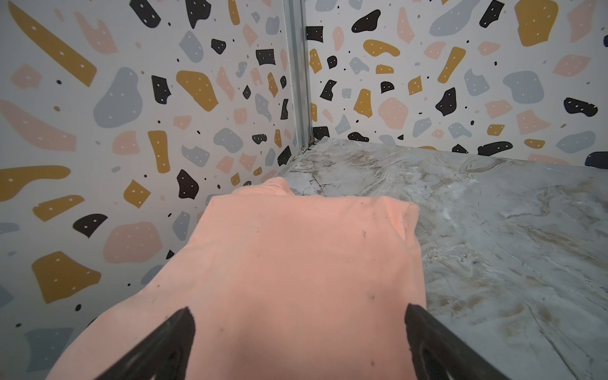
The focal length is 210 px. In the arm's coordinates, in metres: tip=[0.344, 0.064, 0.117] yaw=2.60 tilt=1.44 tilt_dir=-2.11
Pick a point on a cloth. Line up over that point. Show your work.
Cloth: pixel (296, 279)
Where the gripper would land: (305, 374)
Gap right in the picture ≈ -0.005 m
Gap up in the picture ≈ 0.052 m
Picture right, in the arm's axes = (cos(yaw), sin(yaw)) = (cos(2.60), sin(2.60)) = (-0.857, 0.516)
Picture up, in the arm's axes = (-sin(yaw), cos(yaw)) = (-0.516, -0.857)
Move = gap right × picture right + gap up × picture up = -0.005 × (-0.857, 0.516) + 0.052 × (-0.516, -0.857) = (-0.023, -0.047) m
New position = tip + move = (0.344, 0.064) + (-0.023, -0.047) = (0.321, 0.017) m
Distance to move = √((-0.023)² + (-0.047)²) = 0.052 m
Lined up to begin with (within 0.02 m)? 0.052 ≥ 0.02, so no
